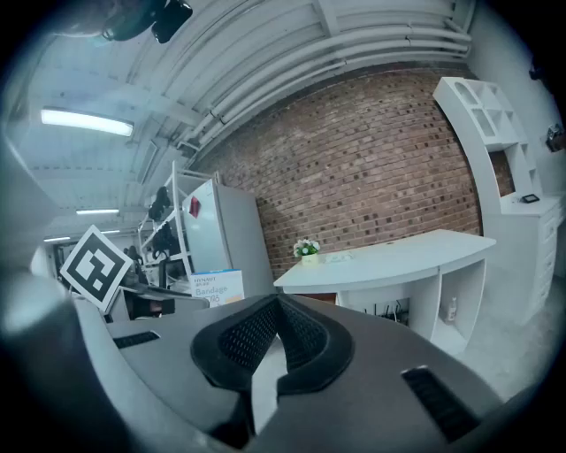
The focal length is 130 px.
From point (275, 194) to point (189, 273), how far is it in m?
1.134

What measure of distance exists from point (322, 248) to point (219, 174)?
1.598 meters

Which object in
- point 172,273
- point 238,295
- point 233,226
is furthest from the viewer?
point 172,273

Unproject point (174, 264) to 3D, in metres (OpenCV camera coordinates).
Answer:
(-1.689, 0.599, 1.737)

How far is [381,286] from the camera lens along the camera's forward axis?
0.480m

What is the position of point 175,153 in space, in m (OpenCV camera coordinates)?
(-1.584, -1.098, 1.533)

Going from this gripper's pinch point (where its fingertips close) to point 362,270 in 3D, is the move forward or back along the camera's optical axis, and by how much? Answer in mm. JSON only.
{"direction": "forward", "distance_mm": 490}

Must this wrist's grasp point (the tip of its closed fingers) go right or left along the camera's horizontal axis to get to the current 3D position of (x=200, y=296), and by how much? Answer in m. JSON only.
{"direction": "left", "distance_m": 0.126}

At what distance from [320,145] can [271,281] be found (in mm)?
1411

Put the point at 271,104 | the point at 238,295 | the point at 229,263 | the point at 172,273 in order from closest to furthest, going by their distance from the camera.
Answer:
the point at 238,295 < the point at 229,263 < the point at 271,104 < the point at 172,273

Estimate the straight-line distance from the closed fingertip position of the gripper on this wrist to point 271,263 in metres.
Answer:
1.365

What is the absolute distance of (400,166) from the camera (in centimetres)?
83.3

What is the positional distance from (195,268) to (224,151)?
1.521 metres

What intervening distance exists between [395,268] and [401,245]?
38.1 cm

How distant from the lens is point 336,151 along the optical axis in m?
1.049

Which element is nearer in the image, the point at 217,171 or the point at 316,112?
the point at 316,112

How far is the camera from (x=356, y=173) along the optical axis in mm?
999

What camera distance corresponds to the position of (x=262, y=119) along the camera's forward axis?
1338 millimetres

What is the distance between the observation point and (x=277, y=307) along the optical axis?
9.8 centimetres

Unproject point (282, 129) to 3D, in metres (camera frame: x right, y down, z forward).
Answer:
(0.008, -1.040, 1.242)

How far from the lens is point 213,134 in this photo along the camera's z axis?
56.48 inches

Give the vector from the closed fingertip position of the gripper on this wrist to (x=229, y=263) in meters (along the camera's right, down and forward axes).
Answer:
(-0.366, 0.205, 0.795)

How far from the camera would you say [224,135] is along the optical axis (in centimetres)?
160.7

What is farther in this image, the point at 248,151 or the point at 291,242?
the point at 248,151

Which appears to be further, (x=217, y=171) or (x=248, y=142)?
(x=217, y=171)

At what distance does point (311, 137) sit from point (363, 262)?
116.3 centimetres

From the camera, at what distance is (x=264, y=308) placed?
87 mm
